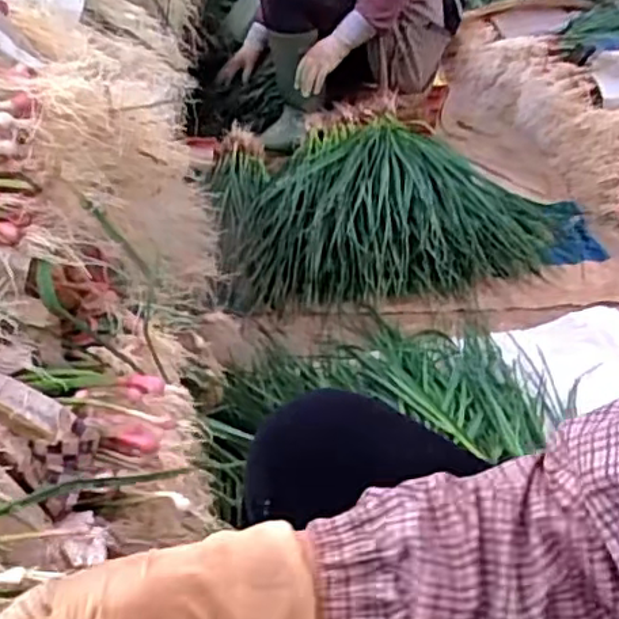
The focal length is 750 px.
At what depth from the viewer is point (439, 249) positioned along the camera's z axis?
1345mm

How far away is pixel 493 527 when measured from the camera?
15.15 inches

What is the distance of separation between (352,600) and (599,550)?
12.7 cm

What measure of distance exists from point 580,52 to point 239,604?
1925 mm

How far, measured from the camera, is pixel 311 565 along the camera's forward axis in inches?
15.05

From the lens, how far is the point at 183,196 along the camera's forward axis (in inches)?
35.19

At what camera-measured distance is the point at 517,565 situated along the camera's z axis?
0.379 meters

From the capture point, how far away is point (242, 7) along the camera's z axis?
6.525 ft

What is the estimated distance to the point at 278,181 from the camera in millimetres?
1632

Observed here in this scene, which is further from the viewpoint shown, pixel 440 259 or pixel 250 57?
pixel 250 57

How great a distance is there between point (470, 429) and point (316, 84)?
0.978m

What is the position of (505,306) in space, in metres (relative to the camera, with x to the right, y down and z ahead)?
(0.360, -0.006, 1.370)

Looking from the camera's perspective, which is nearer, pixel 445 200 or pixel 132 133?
pixel 132 133

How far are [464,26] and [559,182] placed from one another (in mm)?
740

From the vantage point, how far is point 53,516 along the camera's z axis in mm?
576

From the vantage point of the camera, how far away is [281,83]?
6.474ft

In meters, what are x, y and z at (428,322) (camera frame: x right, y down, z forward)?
(0.212, 0.023, 1.337)

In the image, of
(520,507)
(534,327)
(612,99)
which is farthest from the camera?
(612,99)

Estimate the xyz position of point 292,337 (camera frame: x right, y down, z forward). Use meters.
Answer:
(-0.029, 0.048, 1.305)

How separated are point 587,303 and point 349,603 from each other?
111.3 centimetres

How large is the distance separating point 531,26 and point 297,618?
212.1 cm

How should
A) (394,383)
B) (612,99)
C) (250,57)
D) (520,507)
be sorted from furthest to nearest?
(250,57) > (612,99) > (394,383) > (520,507)

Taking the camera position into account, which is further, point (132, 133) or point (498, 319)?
point (498, 319)
